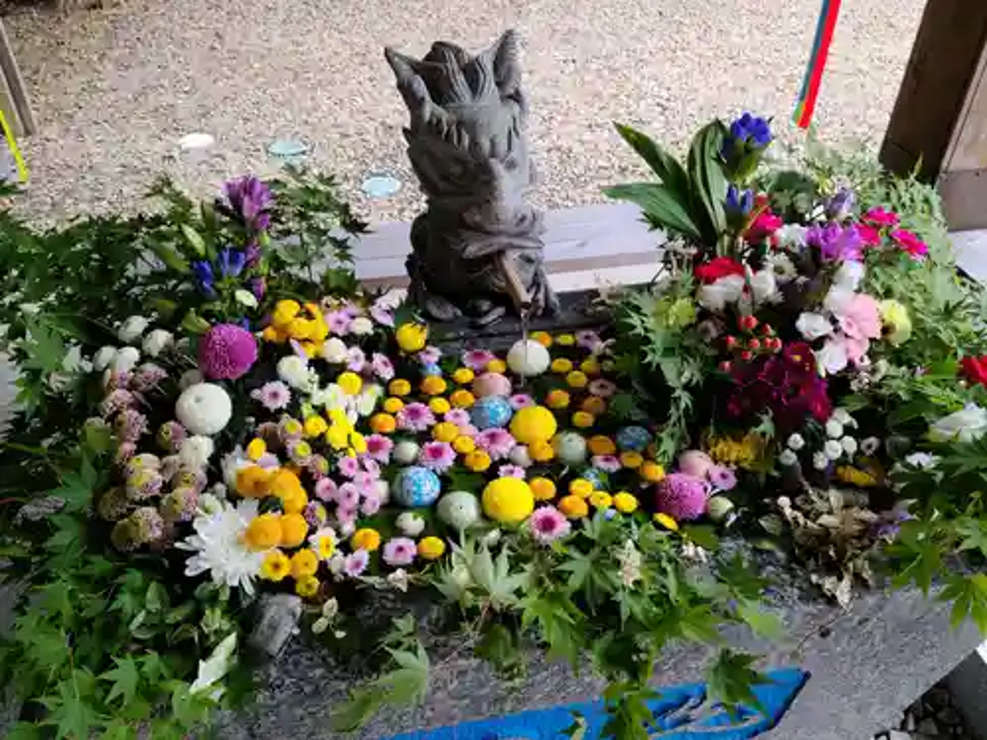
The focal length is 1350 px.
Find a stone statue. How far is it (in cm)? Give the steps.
Position in the image: (472, 184)
Endpoints: (456, 46), (488, 322)
Size in the image = √((488 - 456)² + (322 - 46)²) = 278 px
Actual size ≈ 36.4 cm
Depth = focal length · actual size / size in the image = 1350 · 36.4 / 278 = 176.8 cm
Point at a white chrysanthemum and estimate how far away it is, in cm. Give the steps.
Position in the image: (224, 545)
Endpoints: (222, 583), (226, 502)
Size in the image = √((226 - 222)² + (583 - 502)²) = 81 px
Actual size ≈ 9.1 cm
Depth = focal length · actual size / size in the image = 1350 · 9.1 / 81 = 151.7 cm
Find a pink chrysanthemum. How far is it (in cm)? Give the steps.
Position in the image: (227, 352)
Endpoints: (200, 370), (251, 334)
Size in the image = √((251 - 200)² + (370 - 334)²) = 62 px
Actual size ≈ 7.6 cm
Depth = focal length · actual size / size in the image = 1350 · 7.6 / 62 = 165.5 cm
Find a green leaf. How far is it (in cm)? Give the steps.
Position in the image: (658, 206)
Endpoints: (612, 186), (699, 233)
Size in the image = √((699 - 612)² + (233 - 186)²) = 99 px
Actual size ≈ 13.0 cm
Depth = focal length · actual size / size in the image = 1350 · 13.0 / 99 = 177.3 cm
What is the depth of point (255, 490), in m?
1.559
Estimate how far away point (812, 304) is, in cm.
166.1
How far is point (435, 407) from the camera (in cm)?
175.5
